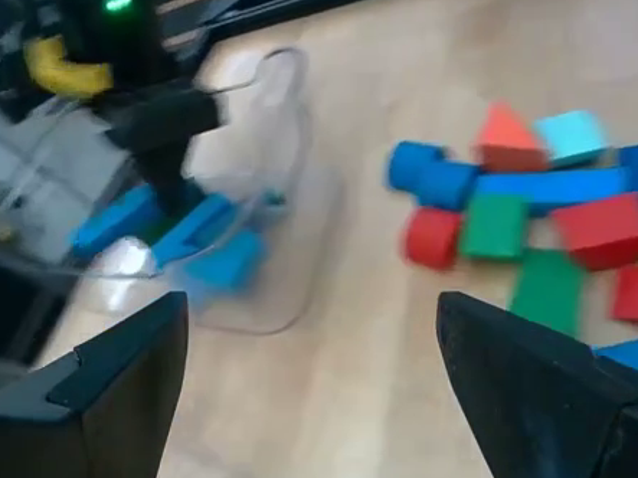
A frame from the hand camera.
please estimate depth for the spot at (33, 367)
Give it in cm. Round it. The depth is 37 cm.
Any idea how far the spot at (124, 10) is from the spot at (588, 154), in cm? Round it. approx 27 cm
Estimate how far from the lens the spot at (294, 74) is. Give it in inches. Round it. It's 19 in away.
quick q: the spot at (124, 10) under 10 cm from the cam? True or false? False.
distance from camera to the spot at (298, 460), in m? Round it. Around 0.25 m.
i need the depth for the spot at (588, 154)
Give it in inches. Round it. The camera is 11 in from the spot at (588, 154).
